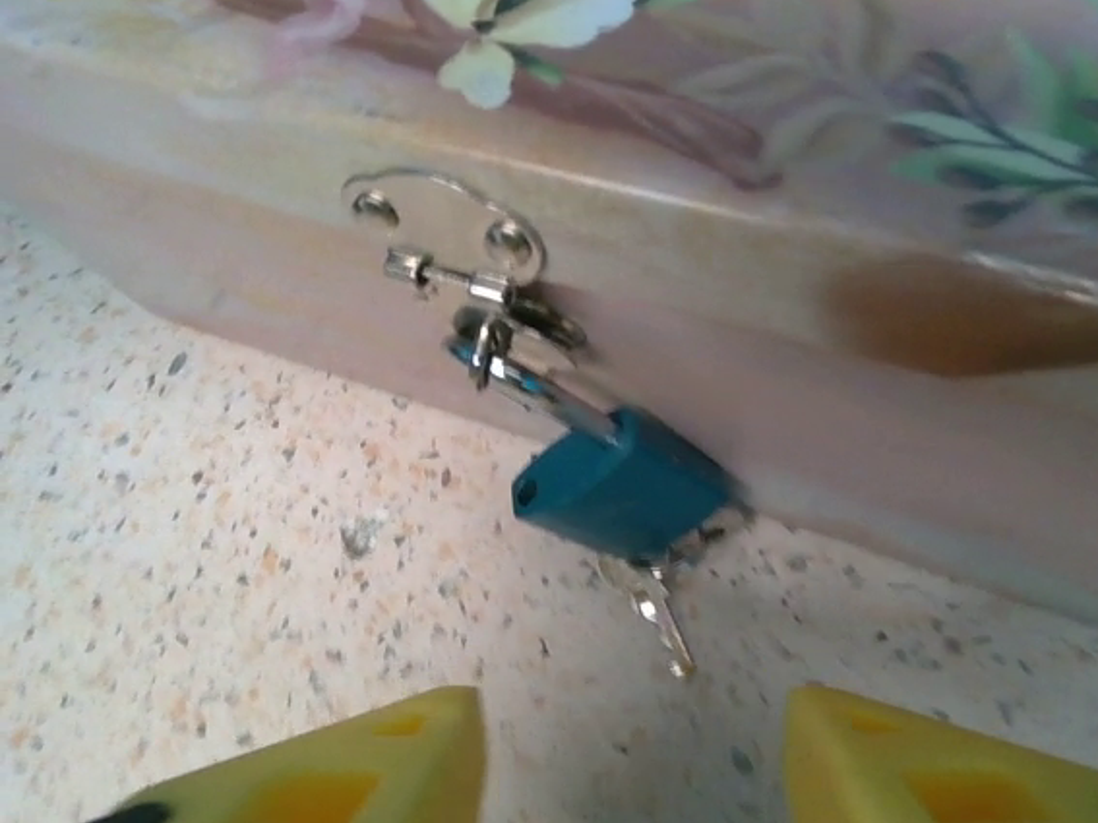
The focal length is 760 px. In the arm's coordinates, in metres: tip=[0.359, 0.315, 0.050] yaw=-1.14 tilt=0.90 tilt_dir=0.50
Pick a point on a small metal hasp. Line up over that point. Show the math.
Small metal hasp: pixel (456, 243)
Spot straight below the gripper: (654, 744)
Gap right in the picture ≈ -0.014 m
Gap up in the picture ≈ 0.044 m
Picture right, in the arm's axes = (cos(yaw), sin(yaw)) = (cos(-1.14), sin(-1.14)) = (0.418, -0.909)
Picture up, in the arm's axes = (-sin(yaw), cos(yaw)) = (0.909, 0.418)
Move = gap right * picture right + gap up * picture up = -0.014 * (0.418, -0.909) + 0.044 * (0.909, 0.418) = (0.034, 0.031) m
New position = tip + move = (0.359, 0.315) + (0.034, 0.031) = (0.393, 0.346) m
Length of the move = sqrt(0.034^2 + 0.031^2) = 0.046 m
Lined up before the move (within 0.02 m)? 0.046 >= 0.02, so no
